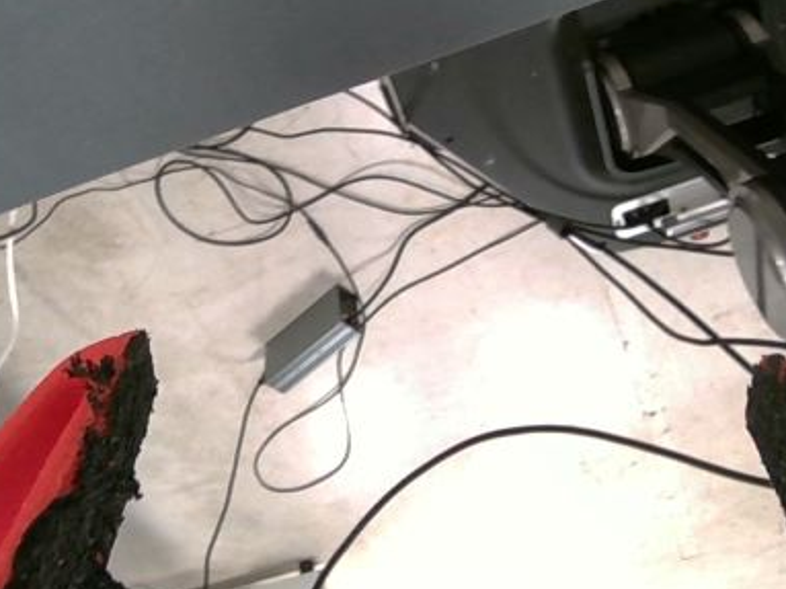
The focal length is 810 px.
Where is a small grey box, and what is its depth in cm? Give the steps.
Pixel: (321, 329)
Opposite edges: (265, 376), (355, 304)
Span in pixels = √((355 - 265)² + (376 - 304)²) = 115 px
Actual span ≈ 23.5 cm
Distance = focal length · actual span / span in pixels = 810 · 23.5 / 115 = 165.5 cm
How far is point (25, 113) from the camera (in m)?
0.237
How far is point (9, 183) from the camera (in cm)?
24.9
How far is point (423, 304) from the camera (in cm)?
164.3
